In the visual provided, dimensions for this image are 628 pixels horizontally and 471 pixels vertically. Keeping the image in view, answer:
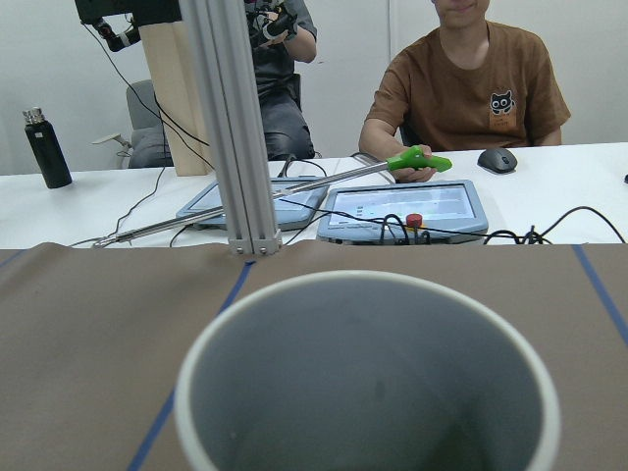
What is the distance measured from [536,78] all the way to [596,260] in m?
0.949

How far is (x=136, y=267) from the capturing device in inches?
24.70

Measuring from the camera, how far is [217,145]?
1.793 ft

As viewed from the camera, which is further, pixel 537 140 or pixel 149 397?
pixel 537 140

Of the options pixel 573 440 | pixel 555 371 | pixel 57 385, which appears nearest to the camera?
pixel 573 440

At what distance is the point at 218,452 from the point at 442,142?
4.465ft

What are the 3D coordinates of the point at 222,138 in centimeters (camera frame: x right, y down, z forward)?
(-11.1, -11.4, 54.1)

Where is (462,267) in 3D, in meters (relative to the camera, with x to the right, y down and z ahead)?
(0.174, 0.039, 0.536)

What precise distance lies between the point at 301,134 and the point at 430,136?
39.3cm

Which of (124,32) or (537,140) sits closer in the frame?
(124,32)

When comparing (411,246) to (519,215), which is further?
(519,215)

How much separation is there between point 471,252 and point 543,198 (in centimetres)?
44.1

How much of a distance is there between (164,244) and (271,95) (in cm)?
85.2

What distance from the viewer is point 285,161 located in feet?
4.230

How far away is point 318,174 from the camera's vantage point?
3.843ft

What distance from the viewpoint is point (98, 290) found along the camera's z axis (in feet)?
1.913

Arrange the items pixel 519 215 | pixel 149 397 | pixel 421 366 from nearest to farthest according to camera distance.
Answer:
pixel 421 366 → pixel 149 397 → pixel 519 215

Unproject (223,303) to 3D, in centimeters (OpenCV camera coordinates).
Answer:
(-10.7, 8.1, 52.6)

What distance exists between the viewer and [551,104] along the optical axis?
131.0 cm

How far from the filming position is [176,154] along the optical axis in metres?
1.266

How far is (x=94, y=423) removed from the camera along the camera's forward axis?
38.7 centimetres

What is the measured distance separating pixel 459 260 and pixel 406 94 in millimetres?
911

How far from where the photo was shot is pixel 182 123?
48.27 inches
